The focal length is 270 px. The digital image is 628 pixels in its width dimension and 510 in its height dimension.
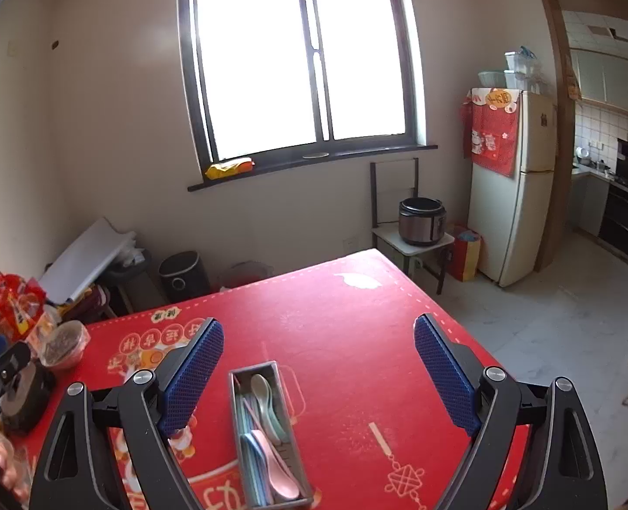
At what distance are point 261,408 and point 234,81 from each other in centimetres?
147.6

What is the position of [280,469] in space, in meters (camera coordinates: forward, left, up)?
(0.318, 0.053, -0.333)

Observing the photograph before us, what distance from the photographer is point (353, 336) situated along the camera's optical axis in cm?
57.5

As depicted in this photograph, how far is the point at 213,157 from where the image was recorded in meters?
1.332

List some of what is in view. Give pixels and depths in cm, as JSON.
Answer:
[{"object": "metal tray", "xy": [238, 449], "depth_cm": 32.7}]

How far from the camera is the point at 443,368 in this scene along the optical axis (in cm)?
8.6

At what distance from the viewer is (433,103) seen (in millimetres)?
1460

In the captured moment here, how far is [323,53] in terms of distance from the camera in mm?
1229

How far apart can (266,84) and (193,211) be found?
0.804 meters

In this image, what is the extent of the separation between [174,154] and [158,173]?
132 mm

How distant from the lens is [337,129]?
151.8 cm

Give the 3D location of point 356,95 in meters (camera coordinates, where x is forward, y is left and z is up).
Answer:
(1.445, -0.263, 0.991)

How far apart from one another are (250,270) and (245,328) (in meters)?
0.885

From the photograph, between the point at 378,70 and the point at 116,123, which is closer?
the point at 116,123

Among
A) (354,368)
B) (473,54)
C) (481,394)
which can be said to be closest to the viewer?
(481,394)

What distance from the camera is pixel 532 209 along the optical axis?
131.2 centimetres

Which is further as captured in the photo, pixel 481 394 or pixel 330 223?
pixel 330 223

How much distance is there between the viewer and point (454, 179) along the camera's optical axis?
1757 millimetres
